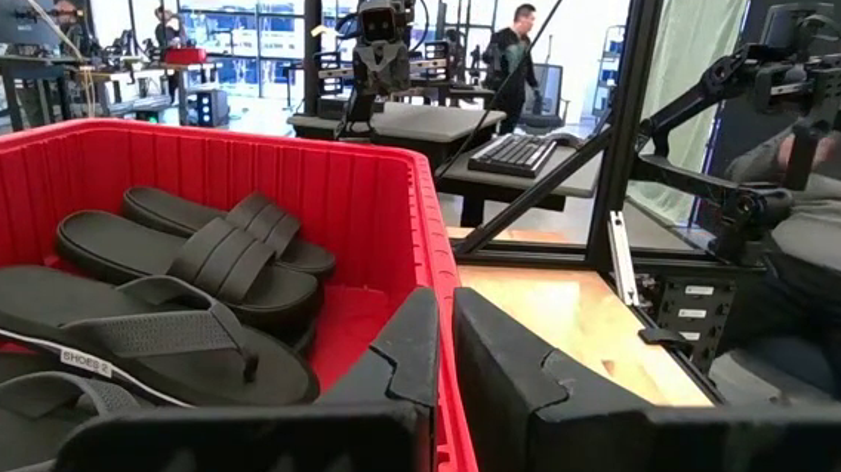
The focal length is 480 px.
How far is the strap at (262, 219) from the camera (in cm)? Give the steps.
True size ≈ 7.5 cm
Edge pixels: (238, 202), (291, 240)
Apparent size = sqrt((291 - 238)^2 + (240 - 202)^2) = 65 px
Depth = focal length * true size / apparent size = 480 * 7.5 / 65 = 55.4 cm
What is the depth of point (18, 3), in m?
3.611
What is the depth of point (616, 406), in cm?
5.7
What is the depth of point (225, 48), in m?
5.348
